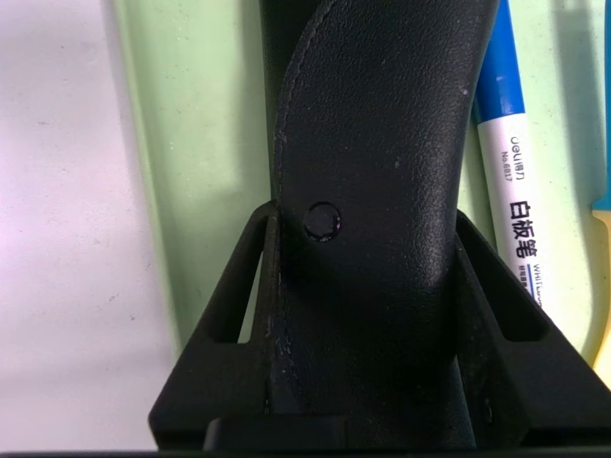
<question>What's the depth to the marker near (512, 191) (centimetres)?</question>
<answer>Around 13.4 cm.</answer>
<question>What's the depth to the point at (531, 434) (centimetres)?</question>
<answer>Around 6.0 cm.</answer>
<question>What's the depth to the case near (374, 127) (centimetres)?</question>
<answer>Around 9.6 cm.</answer>
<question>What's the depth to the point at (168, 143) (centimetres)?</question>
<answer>Around 13.4 cm.</answer>
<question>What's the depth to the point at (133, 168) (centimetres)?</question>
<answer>Around 13.4 cm.</answer>
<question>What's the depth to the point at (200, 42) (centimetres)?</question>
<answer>Around 13.3 cm.</answer>
